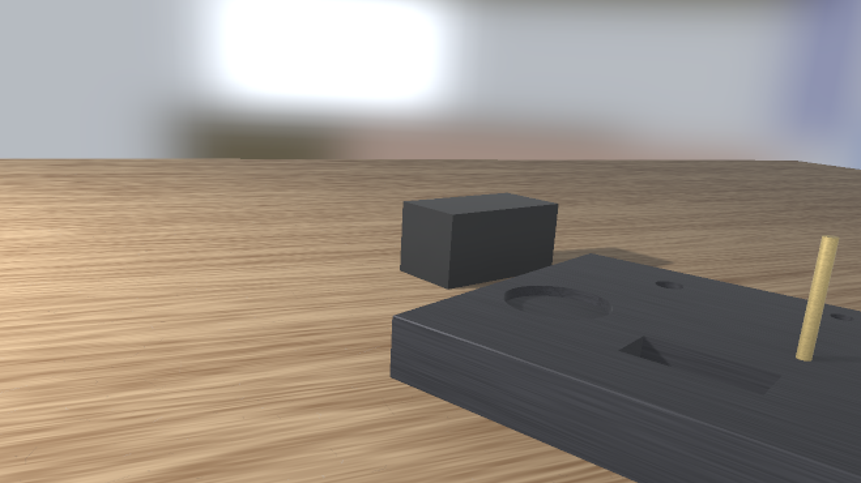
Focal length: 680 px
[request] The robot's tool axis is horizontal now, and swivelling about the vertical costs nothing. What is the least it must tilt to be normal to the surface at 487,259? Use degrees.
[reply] 0
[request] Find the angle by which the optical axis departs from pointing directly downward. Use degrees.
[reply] 77
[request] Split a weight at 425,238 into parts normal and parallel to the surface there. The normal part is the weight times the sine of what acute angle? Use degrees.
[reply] 0
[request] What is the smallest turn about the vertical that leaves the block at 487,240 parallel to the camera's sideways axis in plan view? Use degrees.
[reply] 40
